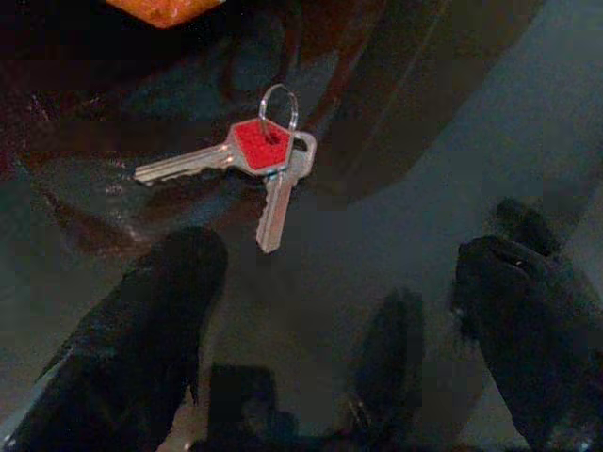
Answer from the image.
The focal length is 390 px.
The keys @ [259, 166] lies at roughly twelve centimetres from the camera.
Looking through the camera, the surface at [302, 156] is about thirteen centimetres away.
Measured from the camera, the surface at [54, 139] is twelve centimetres away.
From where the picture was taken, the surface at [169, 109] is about thirteen centimetres away.
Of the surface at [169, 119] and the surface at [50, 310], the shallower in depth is the surface at [50, 310].
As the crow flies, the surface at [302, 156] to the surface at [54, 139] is eight centimetres.
